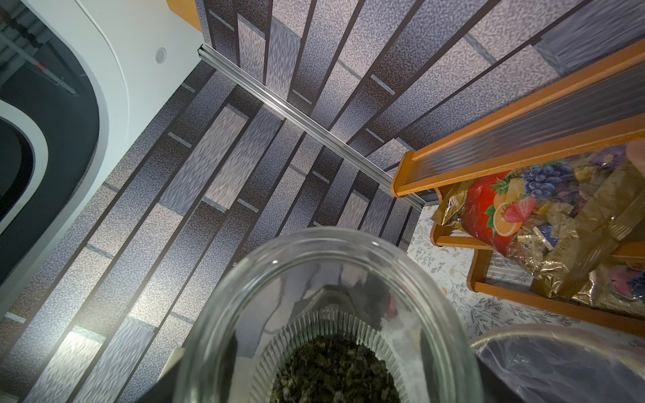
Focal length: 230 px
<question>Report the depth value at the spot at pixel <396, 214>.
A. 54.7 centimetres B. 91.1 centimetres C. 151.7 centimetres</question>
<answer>B. 91.1 centimetres</answer>
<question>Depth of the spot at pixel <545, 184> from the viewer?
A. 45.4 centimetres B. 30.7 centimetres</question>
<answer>B. 30.7 centimetres</answer>
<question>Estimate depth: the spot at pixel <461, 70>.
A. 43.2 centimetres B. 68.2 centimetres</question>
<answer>A. 43.2 centimetres</answer>
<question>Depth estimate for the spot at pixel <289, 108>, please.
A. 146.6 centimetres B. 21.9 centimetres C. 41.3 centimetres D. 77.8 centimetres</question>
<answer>D. 77.8 centimetres</answer>
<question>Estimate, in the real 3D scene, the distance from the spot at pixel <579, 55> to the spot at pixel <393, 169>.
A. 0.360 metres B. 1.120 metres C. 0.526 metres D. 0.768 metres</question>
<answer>C. 0.526 metres</answer>
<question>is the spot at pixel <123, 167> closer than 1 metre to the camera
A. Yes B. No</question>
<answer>A. Yes</answer>
